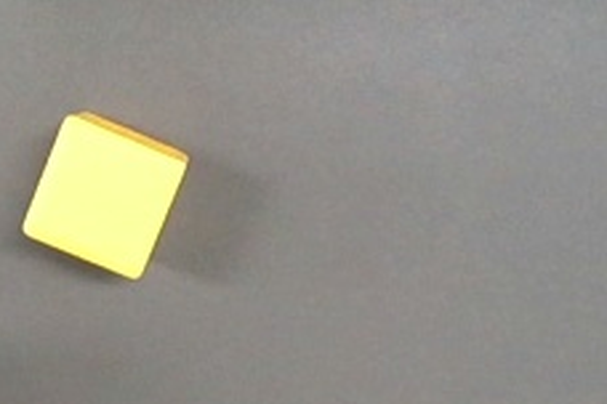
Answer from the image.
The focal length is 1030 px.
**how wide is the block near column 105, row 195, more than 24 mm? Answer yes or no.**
Yes.

